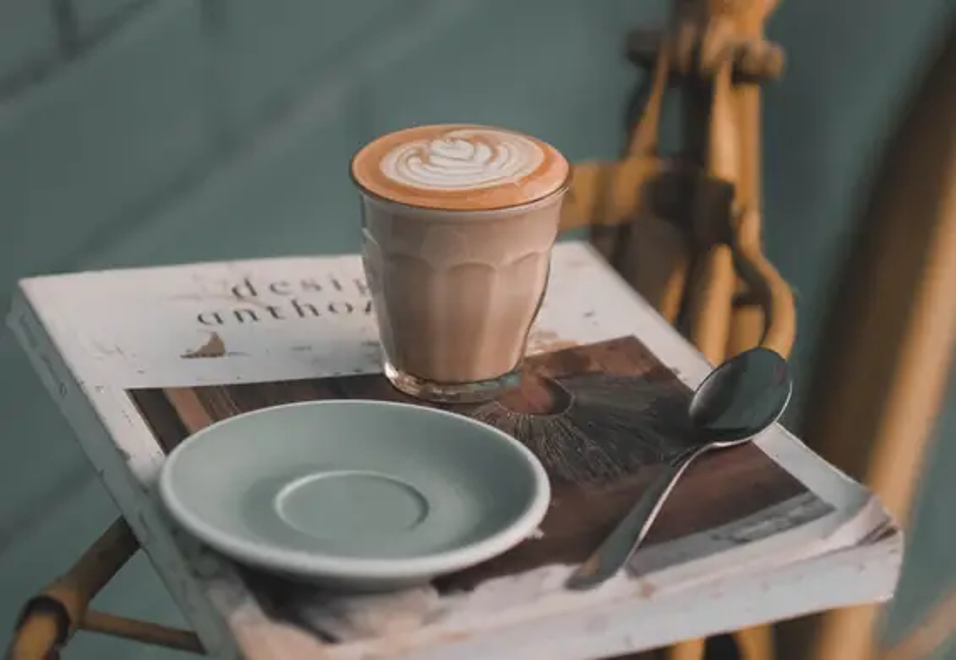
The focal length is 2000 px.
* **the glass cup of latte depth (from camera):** 79 cm
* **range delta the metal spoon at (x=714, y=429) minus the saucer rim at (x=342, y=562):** 12 cm
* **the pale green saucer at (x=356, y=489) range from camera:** 72 cm
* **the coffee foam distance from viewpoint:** 80 cm
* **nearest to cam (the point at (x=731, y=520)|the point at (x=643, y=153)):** The point at (x=731, y=520)
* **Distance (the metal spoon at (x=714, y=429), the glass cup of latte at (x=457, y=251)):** 12 cm
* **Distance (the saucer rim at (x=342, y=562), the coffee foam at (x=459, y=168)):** 20 cm
